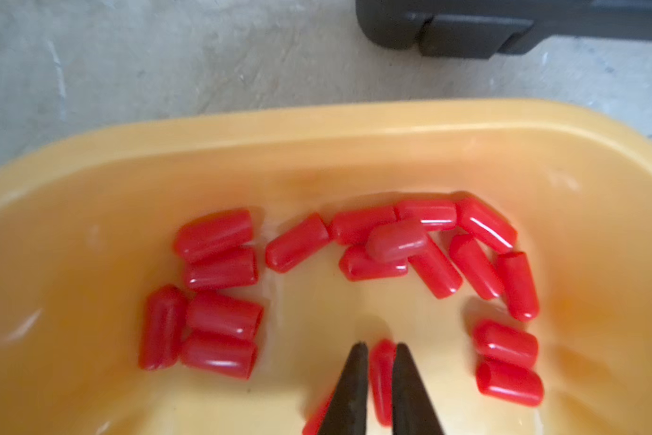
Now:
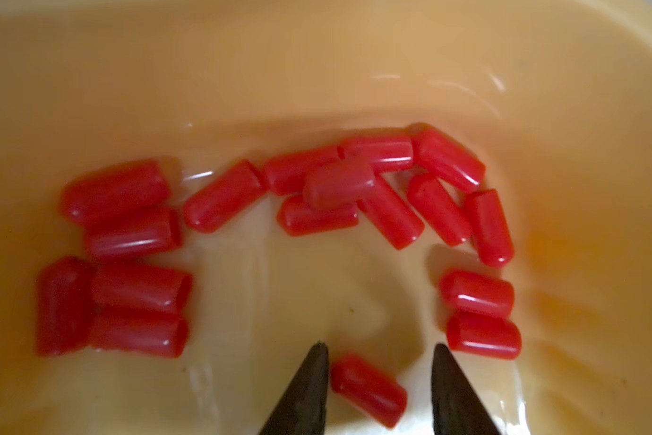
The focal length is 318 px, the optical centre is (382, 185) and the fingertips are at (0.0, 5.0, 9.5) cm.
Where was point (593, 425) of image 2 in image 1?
out of view
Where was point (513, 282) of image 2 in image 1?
[537, 336]
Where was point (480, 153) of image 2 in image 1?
[513, 220]
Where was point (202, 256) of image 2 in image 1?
[275, 292]
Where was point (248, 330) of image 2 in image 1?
[305, 360]
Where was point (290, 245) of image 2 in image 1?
[348, 288]
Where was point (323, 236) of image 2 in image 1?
[376, 283]
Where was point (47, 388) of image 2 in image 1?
[142, 399]
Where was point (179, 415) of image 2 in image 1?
[241, 432]
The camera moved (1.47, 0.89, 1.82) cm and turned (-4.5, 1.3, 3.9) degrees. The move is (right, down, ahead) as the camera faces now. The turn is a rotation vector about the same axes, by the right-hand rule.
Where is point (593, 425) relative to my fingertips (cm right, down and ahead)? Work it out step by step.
In image 1: out of view, so can't triangulate
Depth by eye ≈ 8.0 cm
Right of the camera ≈ 5.3 cm
Down from the camera ≈ 5.6 cm
Offset = (right, down, depth) - fingertips = (5.3, 5.6, 8.0) - (0.0, 5.0, 9.5) = (5.3, 0.6, -1.5) cm
Would closing now pinch that exact spot? no
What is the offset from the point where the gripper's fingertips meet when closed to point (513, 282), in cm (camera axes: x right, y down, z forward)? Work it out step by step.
In image 1: (537, 336)
Lens distortion: small
Without the rotation = (537, 336) rotated by (4.5, -1.3, -3.9) degrees = (532, 295)
Disparity in x = 532 - 513 = 19 px
Pixels from centre = 532 - 382 = 150 px
Depth = (focal length × move right - pixels from centre × move ahead) / disparity = (318 × 1.47 - 150 × 1.82) / 19 = (467.46 - 273) / 19 = 194.46 / 19 = 10.2 cm
Right of the camera ≈ 4.2 cm
Down from the camera ≈ 2.9 cm
Offset = (right, down, depth) - fingertips = (4.2, 2.9, 10.2) - (0.0, 5.0, 9.5) = (4.2, -2.1, 0.7) cm
Would closing now pinch that exact spot? no
